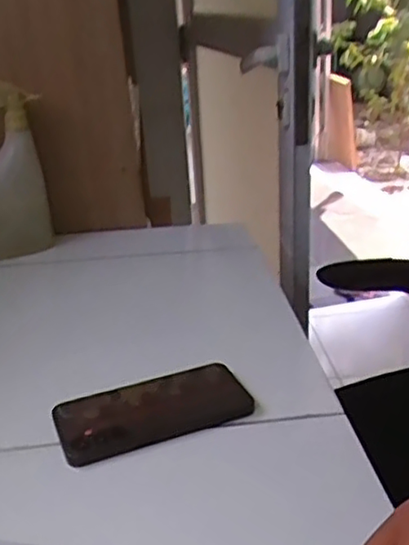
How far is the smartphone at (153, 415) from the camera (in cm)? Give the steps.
Opposite edges: (59, 442), (244, 386)
True size across the view ≈ 17.0 cm
Size in pixels = √((244 − 59)² + (442 − 386)²) = 193 px
Focal length ≈ 630 px
Distance = focal length × true size / size in pixels = 630 × 17.0 / 193 = 55.5 cm
